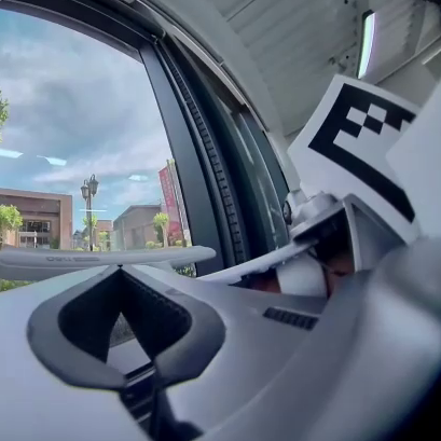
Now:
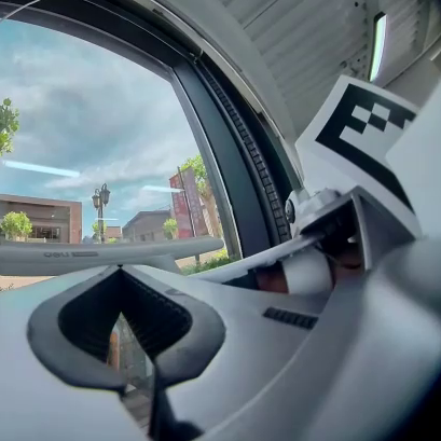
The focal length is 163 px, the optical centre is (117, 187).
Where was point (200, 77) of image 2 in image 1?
[157, 55]
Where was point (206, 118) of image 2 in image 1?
[158, 88]
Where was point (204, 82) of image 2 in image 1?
[160, 59]
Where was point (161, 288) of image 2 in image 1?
on the gripper
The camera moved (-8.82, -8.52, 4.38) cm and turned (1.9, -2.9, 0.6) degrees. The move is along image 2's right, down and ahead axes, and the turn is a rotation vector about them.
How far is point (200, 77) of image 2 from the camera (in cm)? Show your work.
In image 1: (157, 55)
Lens distortion: too large to triangulate
Depth: about 37.1 cm
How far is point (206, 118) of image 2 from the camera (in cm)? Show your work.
In image 1: (158, 88)
Lens distortion: too large to triangulate
Depth: about 35.0 cm
